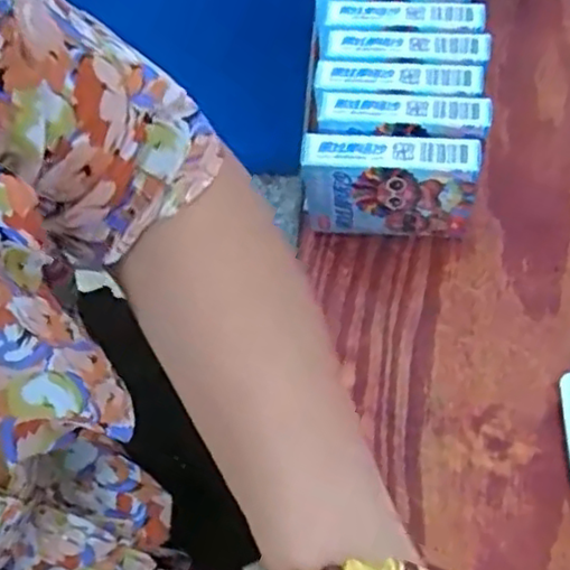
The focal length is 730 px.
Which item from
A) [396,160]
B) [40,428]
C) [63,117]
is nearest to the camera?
[63,117]

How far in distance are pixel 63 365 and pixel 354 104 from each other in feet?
0.711

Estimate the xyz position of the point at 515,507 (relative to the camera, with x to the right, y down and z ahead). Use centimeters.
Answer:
(11.5, 11.1, 34.8)

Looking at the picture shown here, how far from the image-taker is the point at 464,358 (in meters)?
0.391

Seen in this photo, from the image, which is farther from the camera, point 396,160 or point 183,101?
point 396,160

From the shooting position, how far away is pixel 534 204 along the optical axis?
17.13 inches

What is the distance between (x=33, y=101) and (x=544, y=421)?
0.926ft

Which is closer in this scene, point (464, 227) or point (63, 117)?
point (63, 117)

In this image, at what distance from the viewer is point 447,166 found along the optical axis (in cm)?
37.3

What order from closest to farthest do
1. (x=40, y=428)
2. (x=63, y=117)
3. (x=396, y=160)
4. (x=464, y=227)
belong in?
(x=63, y=117) → (x=40, y=428) → (x=396, y=160) → (x=464, y=227)

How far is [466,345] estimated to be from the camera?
396 millimetres

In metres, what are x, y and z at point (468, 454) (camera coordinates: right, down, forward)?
(0.095, 0.088, 0.363)

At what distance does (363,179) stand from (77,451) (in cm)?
20.6

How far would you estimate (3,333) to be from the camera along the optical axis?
9.87 inches

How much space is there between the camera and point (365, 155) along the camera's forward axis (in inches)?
14.99

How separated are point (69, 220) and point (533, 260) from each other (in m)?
0.262

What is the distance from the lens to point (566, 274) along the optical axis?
15.99 inches

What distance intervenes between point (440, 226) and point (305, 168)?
87 millimetres

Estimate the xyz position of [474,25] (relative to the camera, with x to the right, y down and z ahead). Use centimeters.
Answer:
(10.9, -14.7, 42.0)

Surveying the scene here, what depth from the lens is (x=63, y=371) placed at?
0.270m

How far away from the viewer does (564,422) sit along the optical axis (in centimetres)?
36.1

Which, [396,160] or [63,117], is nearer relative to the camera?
[63,117]

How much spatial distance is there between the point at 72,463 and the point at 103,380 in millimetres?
111
